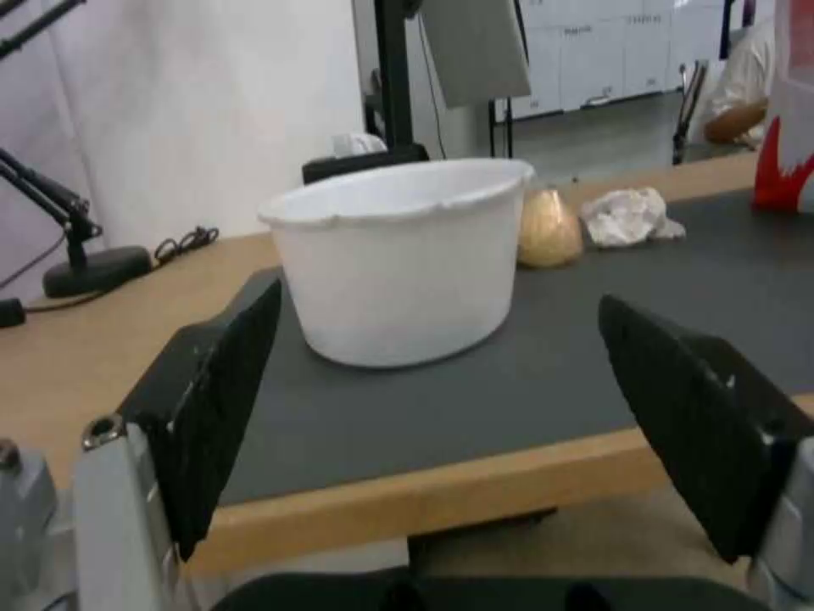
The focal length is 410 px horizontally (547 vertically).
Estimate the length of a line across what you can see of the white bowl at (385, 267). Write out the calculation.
Physical size: about 17.5 cm
Edge pixels: (289, 285), (516, 245)
Apparent size = sqrt((516 - 289)^2 + (285 - 245)^2) = 230 px
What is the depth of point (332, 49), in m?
0.759
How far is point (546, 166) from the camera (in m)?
3.088
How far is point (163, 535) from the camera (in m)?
0.073
